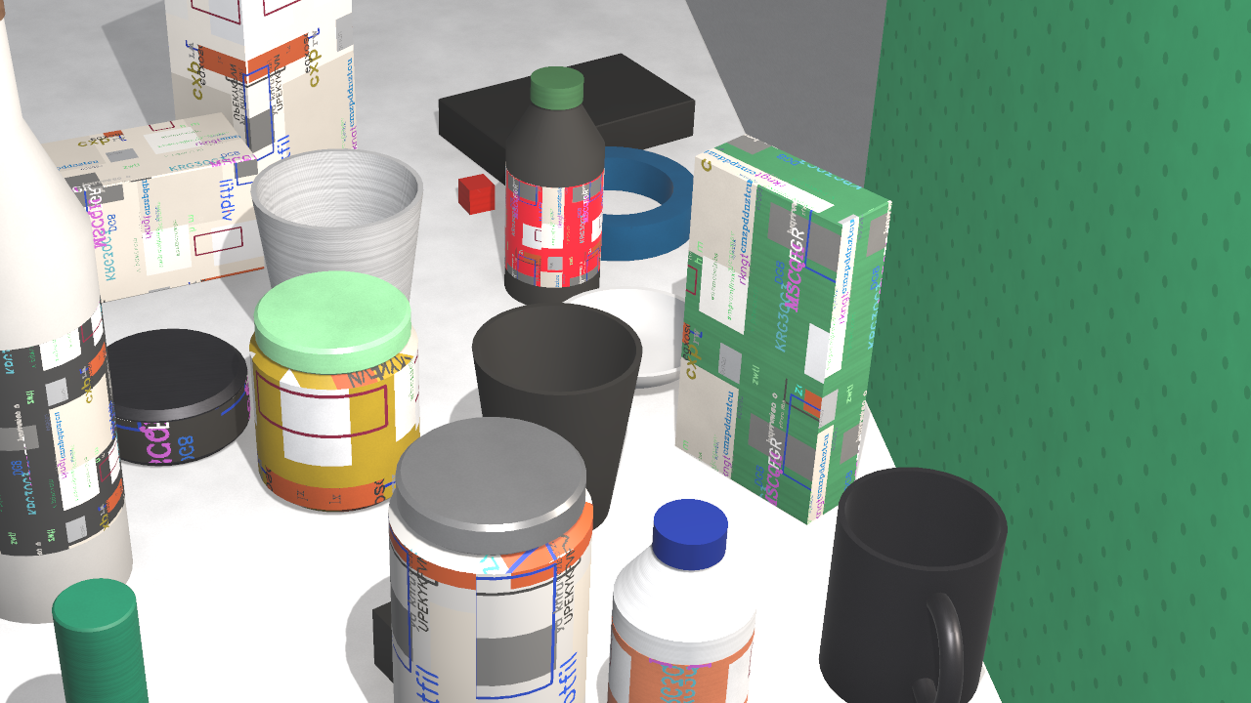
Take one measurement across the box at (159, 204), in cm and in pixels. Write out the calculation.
Actual span ≈ 9.7 cm
Endpoints: (143, 126), (177, 286)
Span in the image = √((177 - 143)² + (286 - 126)²) = 164 px
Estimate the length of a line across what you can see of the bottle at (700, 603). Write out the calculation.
Actual span ≈ 5.8 cm
Endpoints: (613, 599), (756, 606)
Span in the image = √((756 - 613)² + (606 - 599)²) = 143 px
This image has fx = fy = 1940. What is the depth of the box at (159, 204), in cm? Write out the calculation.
Depth = focal length · actual span / span in the image = 1940 · 9.7 / 164 = 114.7 cm
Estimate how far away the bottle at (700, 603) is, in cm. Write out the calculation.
Depth = focal length · actual span / span in the image = 1940 · 5.8 / 143 = 78.7 cm
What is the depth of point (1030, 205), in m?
1.696
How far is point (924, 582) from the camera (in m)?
0.818
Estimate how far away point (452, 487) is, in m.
0.755
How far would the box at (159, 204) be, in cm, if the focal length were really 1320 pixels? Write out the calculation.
Depth = focal length · actual span / span in the image = 1320 · 9.7 / 164 = 78.1 cm
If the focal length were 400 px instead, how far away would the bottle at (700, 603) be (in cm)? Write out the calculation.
Depth = focal length · actual span / span in the image = 400 · 5.8 / 143 = 16.2 cm
